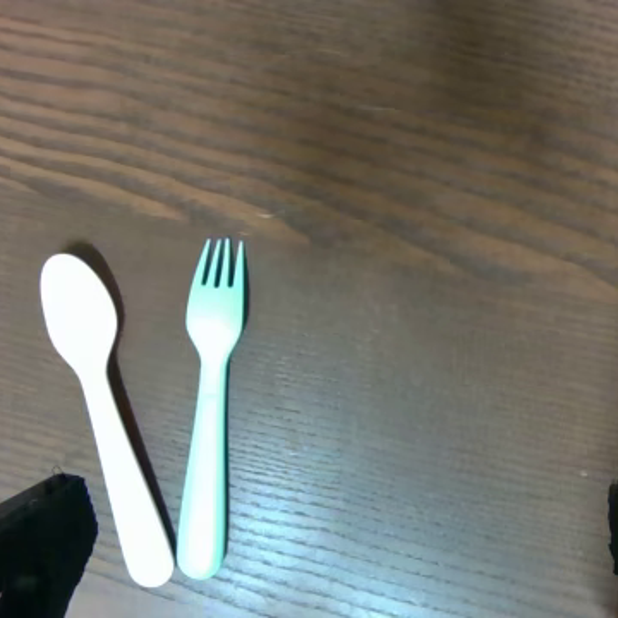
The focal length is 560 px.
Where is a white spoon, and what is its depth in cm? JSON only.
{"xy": [78, 306], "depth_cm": 25.9}
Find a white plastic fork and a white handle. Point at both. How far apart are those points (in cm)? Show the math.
White plastic fork: at (215, 301), depth ≈ 25.6 cm
White handle: at (143, 538), depth ≈ 26.2 cm
Gap in the image plane ≈ 11.7 cm
Depth gap = 26.2 − 25.6 = 0.6 cm
Distance = √(gap in the image plane² + depth gap²) = √(11.7² + 0.6²) = 11.7 cm
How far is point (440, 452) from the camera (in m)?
0.265
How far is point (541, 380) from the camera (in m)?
0.264
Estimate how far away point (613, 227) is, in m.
0.263
